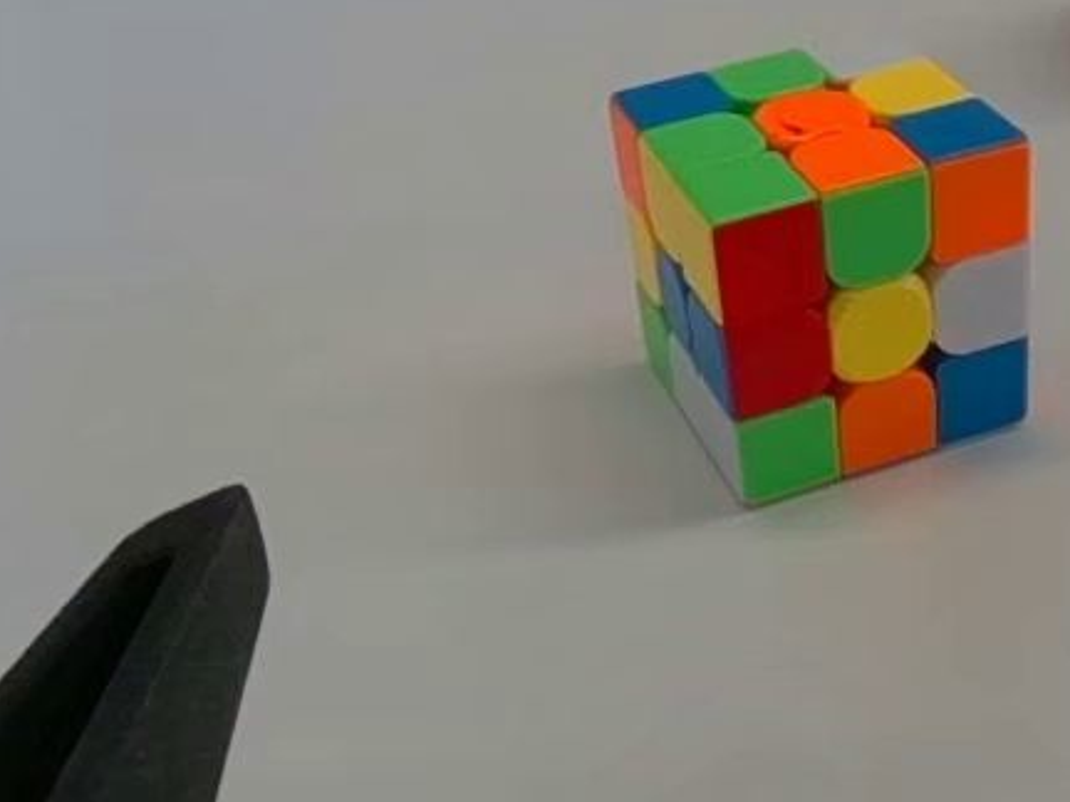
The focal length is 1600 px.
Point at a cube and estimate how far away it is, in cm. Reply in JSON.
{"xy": [826, 194], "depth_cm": 24.9}
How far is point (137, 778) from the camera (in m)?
0.093
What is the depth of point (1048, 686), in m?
0.243
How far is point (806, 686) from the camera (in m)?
0.248
